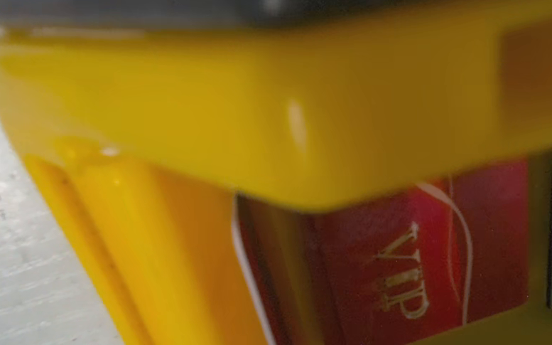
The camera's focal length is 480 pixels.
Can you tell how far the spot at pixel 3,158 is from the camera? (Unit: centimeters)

11.2 centimeters

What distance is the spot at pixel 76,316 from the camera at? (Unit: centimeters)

13.2 centimeters

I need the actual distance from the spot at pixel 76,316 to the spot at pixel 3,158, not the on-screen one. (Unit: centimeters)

4.5 centimeters

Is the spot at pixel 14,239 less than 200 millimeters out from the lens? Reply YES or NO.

YES

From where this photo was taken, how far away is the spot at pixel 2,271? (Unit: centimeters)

12.4 centimeters

